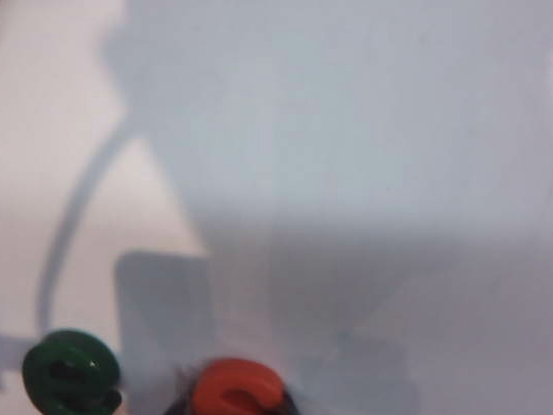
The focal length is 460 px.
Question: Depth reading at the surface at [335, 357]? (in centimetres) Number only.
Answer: 9.5

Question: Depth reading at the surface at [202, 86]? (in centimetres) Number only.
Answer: 8.4

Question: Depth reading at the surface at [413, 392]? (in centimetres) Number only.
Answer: 9.4

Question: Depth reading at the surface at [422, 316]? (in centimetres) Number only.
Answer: 8.8

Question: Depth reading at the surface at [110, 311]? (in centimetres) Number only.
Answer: 10.3

